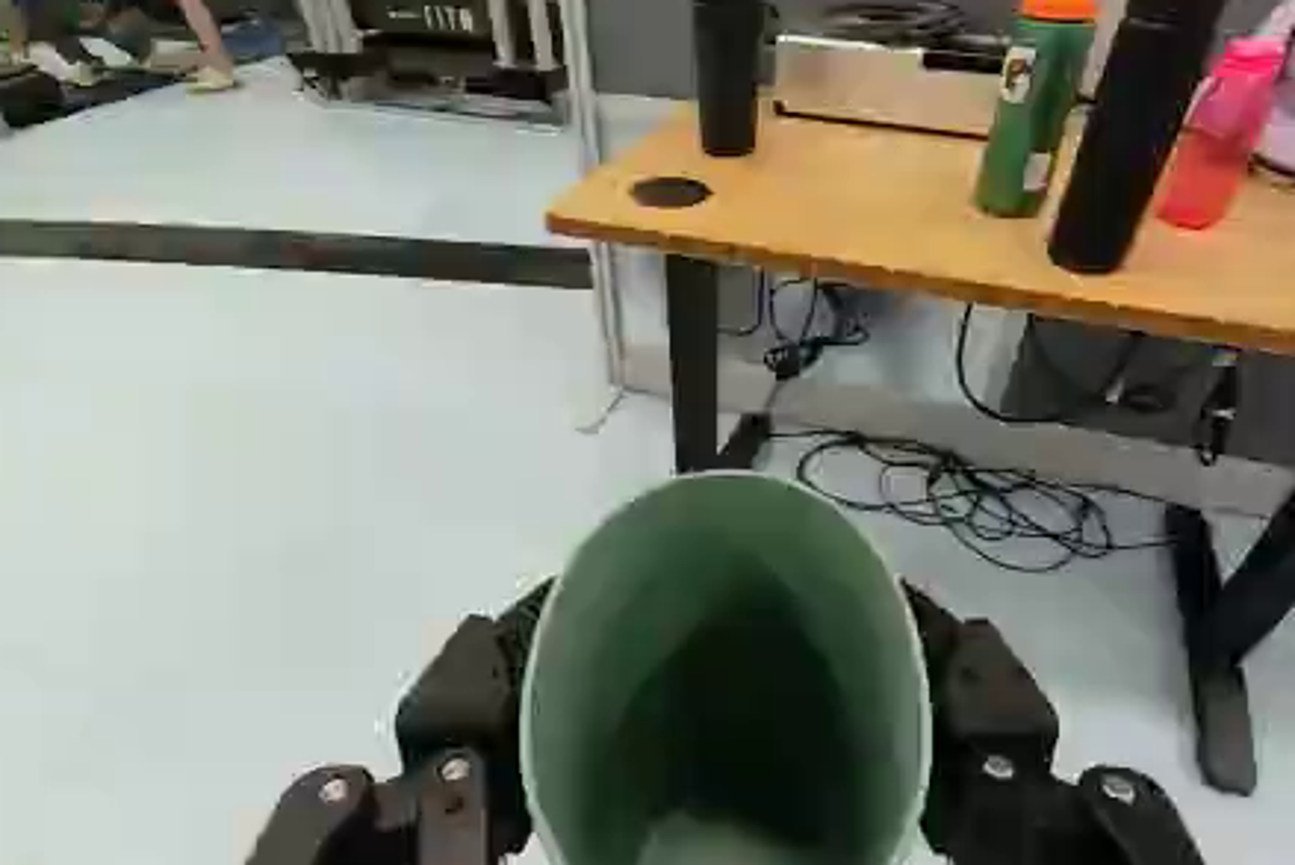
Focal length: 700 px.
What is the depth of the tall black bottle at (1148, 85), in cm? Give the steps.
Real size ≈ 7.2 cm
Endpoints: (1106, 63), (1187, 105)
Size in the image = sqrt((1187 - 1106)^2 + (105 - 63)^2) = 91 px
Distance from the camera = focal length * real size / size in the image = 700 * 7.2 / 91 = 55.4 cm
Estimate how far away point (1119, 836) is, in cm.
10.9
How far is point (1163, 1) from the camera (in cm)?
51.6
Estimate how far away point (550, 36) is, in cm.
305.2
